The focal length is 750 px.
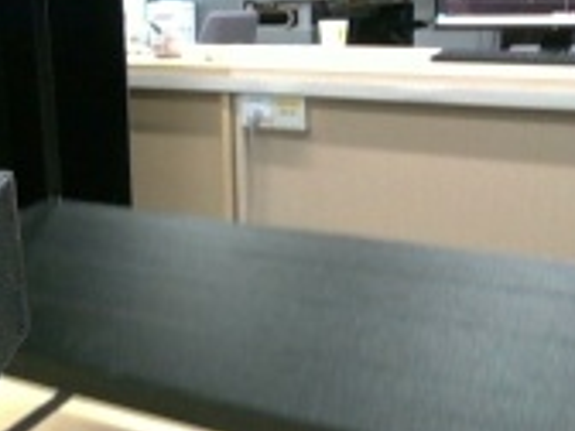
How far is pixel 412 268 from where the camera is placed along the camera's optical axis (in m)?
0.344

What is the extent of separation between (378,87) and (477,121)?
0.205m

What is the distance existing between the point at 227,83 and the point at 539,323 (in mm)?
1371

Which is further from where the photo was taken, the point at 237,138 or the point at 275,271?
the point at 237,138

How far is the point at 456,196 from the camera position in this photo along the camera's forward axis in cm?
152.9

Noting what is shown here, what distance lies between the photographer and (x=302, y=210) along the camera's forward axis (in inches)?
65.51

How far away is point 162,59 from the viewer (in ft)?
5.764

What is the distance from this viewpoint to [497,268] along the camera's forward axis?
33.7 cm

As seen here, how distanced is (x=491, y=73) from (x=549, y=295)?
129.8cm

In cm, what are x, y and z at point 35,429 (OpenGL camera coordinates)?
(-15.3, -13.0, -45.9)

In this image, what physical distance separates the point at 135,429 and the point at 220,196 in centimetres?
127.1

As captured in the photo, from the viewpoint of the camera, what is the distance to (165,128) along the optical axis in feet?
5.646

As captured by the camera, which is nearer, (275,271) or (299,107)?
(275,271)

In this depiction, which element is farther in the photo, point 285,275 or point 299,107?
point 299,107

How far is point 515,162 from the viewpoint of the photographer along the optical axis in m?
1.467

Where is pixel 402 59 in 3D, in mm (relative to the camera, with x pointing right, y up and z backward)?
(269, 367, -1742)

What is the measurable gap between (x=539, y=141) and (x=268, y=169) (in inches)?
22.46

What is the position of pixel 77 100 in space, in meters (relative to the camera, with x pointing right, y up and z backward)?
(-0.427, 0.233, -1.485)

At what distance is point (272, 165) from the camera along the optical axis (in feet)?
5.431

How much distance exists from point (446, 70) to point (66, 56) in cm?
78.3

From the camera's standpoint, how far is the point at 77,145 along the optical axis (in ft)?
4.978
